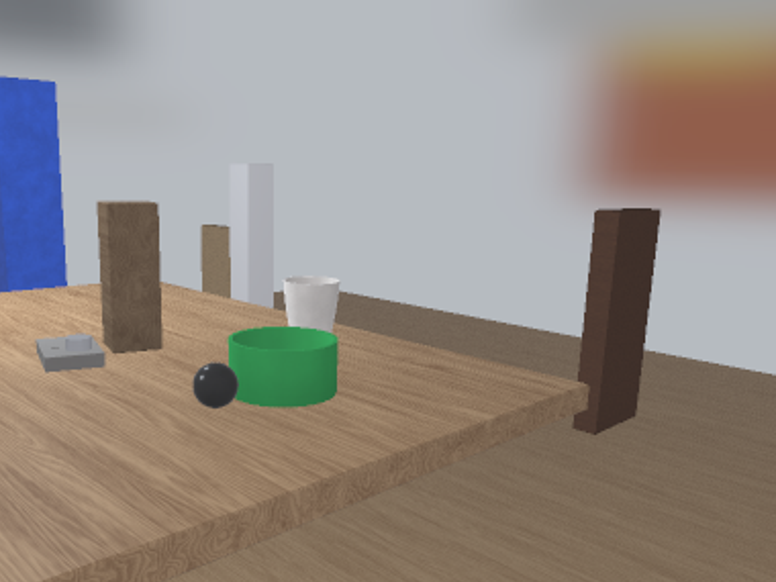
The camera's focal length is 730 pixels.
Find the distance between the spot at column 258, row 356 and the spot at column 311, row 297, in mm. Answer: 195
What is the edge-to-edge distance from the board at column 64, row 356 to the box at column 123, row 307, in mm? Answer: 18
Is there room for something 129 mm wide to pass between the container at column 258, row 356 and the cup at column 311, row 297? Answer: No.
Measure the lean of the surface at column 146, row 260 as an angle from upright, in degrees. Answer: 0
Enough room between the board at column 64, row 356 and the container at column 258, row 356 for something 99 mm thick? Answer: Yes.
